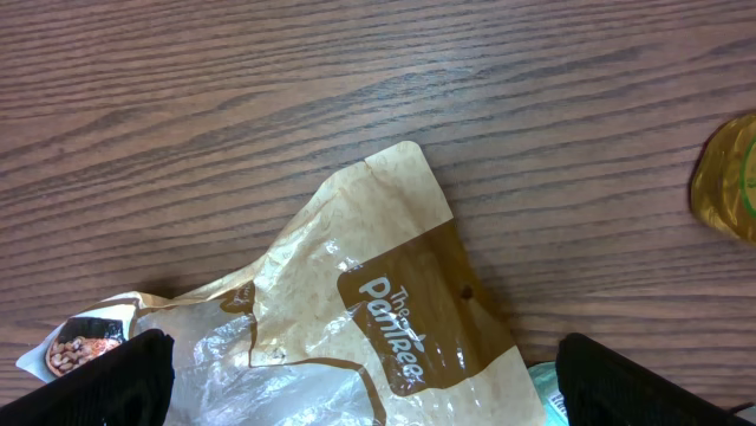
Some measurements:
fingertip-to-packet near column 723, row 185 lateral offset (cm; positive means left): -15.3
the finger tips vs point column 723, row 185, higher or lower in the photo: lower
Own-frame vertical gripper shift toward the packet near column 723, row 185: up
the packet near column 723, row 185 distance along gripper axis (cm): 8.6
